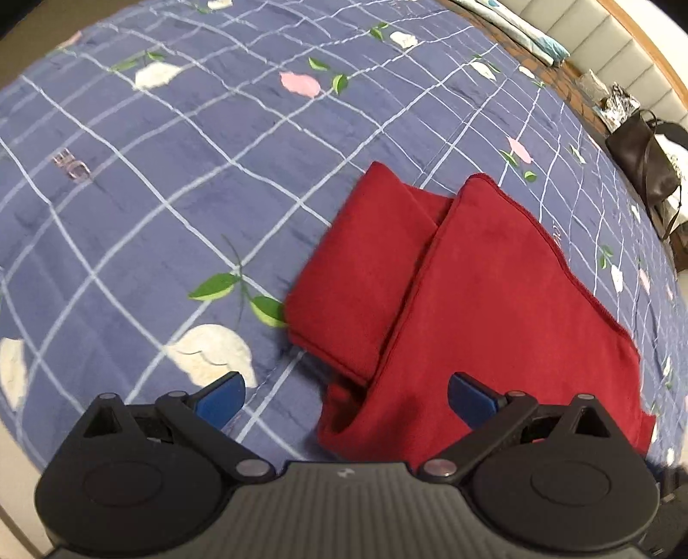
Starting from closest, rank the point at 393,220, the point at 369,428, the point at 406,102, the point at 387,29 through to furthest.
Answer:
the point at 369,428, the point at 393,220, the point at 406,102, the point at 387,29

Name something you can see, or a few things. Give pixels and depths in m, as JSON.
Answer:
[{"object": "plush red garment", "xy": [472, 293], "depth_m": 0.223}, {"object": "checked floral bedspread", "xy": [151, 194], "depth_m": 0.184}]

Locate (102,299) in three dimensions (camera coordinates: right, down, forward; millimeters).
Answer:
(-149, 0, 153)

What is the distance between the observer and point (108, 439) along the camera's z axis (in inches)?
2.23

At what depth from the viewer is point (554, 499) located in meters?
0.043

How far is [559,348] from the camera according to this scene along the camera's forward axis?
0.840 ft

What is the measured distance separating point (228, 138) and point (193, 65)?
0.427 feet

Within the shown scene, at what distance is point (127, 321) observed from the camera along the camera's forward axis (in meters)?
0.157

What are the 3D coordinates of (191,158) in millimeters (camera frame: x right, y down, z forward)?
(-118, -107, 205)

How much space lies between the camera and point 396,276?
0.204 metres

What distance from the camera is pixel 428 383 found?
7.18 inches

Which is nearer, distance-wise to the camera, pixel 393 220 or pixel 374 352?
pixel 374 352

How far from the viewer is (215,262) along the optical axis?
0.621ft

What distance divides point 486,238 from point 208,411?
0.232 meters

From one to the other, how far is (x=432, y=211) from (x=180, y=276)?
198 millimetres

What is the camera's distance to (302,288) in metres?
0.182

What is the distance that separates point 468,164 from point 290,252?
23.2 centimetres

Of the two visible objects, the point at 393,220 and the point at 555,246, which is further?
the point at 555,246
